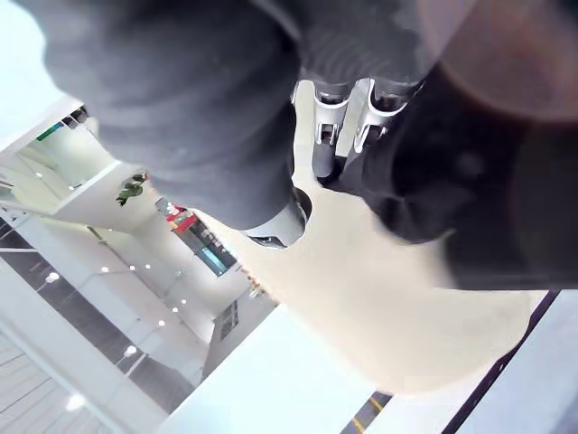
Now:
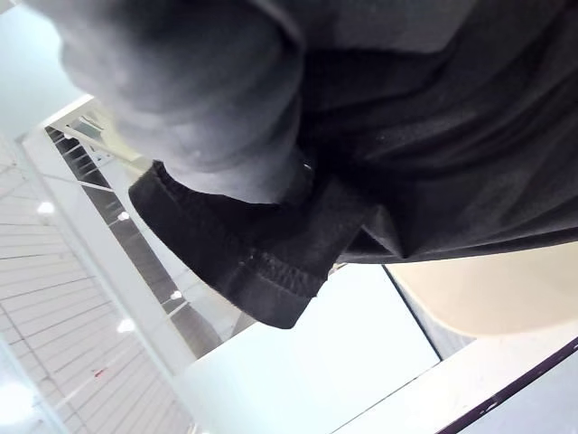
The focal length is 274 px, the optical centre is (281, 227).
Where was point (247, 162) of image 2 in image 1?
moved
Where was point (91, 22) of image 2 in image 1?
on the gripper
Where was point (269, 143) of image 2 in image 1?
on the gripper
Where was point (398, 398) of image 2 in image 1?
out of view
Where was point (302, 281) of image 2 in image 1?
moved
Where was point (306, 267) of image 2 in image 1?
moved
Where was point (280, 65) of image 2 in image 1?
on the gripper
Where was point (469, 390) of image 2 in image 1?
out of view
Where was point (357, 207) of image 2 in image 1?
moved
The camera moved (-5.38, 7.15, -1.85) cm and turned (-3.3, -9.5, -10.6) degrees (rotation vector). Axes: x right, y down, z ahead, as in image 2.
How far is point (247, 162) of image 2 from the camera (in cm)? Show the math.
Match in image 1: it moved, so can't triangulate
Depth by eye ~ 7.1 cm
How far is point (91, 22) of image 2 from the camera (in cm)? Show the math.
Match in image 1: it moves with the camera, so can't triangulate
Depth by eye ~ 4.7 cm
